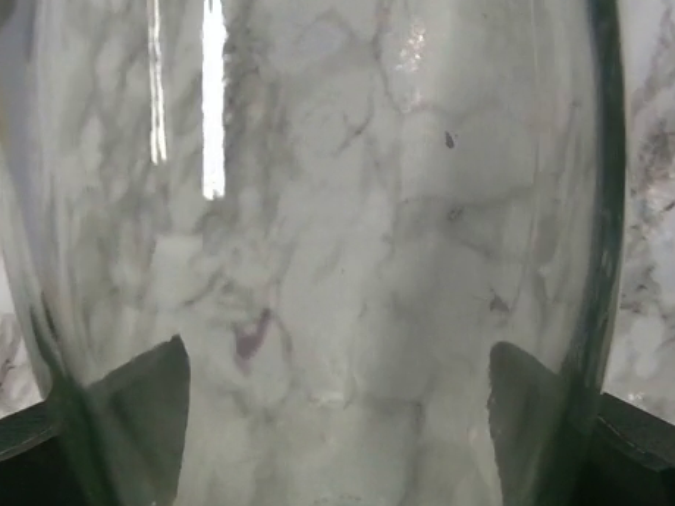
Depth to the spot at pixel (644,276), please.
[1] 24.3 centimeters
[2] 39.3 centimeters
[1]
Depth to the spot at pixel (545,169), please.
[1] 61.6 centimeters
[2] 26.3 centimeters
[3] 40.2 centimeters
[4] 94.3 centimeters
[2]
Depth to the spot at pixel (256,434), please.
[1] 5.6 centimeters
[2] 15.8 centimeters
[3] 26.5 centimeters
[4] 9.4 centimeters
[3]
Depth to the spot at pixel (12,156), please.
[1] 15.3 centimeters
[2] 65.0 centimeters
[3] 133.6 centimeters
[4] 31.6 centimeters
[4]
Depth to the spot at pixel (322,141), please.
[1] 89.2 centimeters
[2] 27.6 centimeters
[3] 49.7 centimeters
[2]
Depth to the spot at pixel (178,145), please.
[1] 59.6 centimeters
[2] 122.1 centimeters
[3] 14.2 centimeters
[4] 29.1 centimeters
[4]
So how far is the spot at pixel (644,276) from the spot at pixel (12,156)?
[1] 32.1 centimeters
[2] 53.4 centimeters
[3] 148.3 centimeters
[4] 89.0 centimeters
[1]
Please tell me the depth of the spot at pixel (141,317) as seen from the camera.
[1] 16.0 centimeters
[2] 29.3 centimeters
[2]
